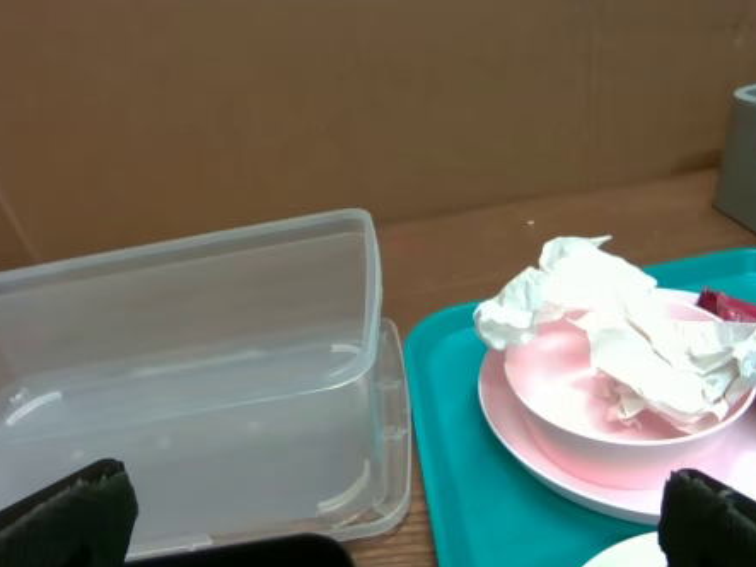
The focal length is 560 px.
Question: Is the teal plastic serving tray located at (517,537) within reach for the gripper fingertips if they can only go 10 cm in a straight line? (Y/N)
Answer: N.

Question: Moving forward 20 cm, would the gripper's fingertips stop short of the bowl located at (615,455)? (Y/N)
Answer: N.

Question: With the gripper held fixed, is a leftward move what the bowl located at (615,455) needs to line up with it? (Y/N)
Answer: Y.

